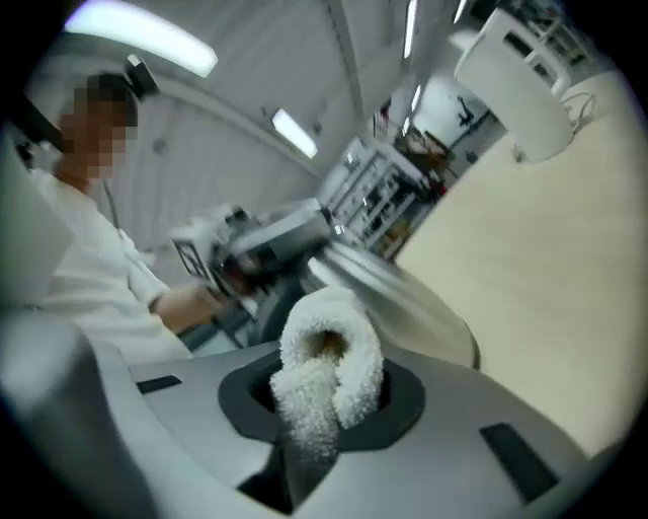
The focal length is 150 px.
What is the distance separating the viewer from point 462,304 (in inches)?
7.55

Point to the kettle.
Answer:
(516,76)

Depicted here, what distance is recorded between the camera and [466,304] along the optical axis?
0.18m

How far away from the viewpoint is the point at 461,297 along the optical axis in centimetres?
20.2

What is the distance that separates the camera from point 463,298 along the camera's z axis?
196 millimetres

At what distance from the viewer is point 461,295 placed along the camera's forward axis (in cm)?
20.4

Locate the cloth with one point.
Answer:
(326,376)
